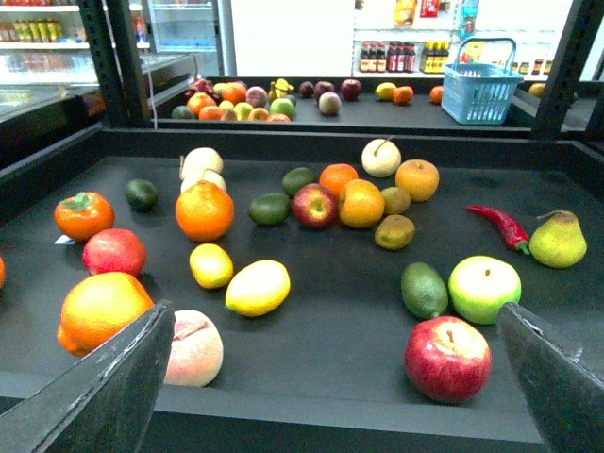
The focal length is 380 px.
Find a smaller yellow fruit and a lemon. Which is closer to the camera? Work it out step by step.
Smaller yellow fruit: pixel (210, 264), depth: about 53.9 cm
Lemon: pixel (258, 288), depth: about 48.7 cm
Compare the depths: 48.7 < 53.9
Answer: lemon
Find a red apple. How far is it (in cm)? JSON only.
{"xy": [448, 358], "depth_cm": 35.7}
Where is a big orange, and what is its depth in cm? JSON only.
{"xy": [99, 310], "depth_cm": 39.4}
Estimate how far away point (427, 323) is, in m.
0.411
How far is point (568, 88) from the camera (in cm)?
113.6
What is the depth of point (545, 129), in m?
1.207
